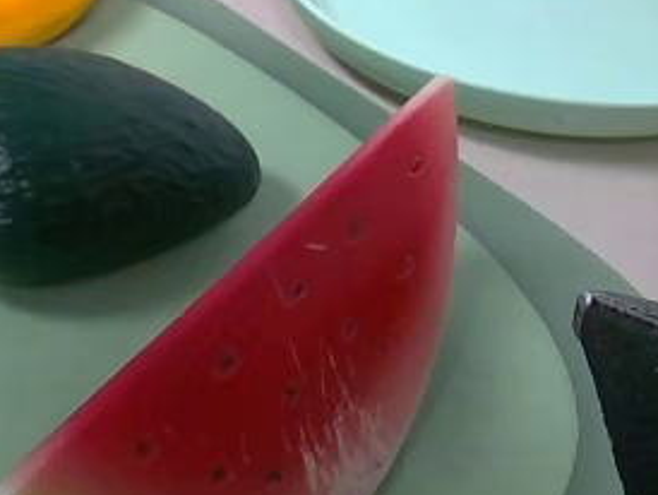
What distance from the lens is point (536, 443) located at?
0.189 meters

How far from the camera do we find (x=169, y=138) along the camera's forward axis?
0.699 ft

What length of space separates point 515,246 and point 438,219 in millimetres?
57

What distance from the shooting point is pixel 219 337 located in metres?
0.138

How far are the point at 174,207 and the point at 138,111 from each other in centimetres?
2.3

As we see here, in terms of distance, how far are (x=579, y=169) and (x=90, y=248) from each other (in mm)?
123

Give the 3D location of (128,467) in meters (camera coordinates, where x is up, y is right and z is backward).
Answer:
(-0.029, -0.027, -0.123)

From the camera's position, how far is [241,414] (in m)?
0.141

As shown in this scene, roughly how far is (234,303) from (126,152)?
0.078 m

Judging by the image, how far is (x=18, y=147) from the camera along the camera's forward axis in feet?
0.647

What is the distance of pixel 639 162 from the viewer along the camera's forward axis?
251mm

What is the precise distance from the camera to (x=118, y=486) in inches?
4.80

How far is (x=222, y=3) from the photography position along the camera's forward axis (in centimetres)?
30.9

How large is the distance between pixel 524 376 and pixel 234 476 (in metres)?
0.081

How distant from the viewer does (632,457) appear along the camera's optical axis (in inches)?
3.77

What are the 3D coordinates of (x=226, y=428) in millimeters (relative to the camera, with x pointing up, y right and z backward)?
(-27, -15, -139)

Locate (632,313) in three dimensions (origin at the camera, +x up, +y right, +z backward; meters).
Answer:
(-0.006, 0.029, -0.097)

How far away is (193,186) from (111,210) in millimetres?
21
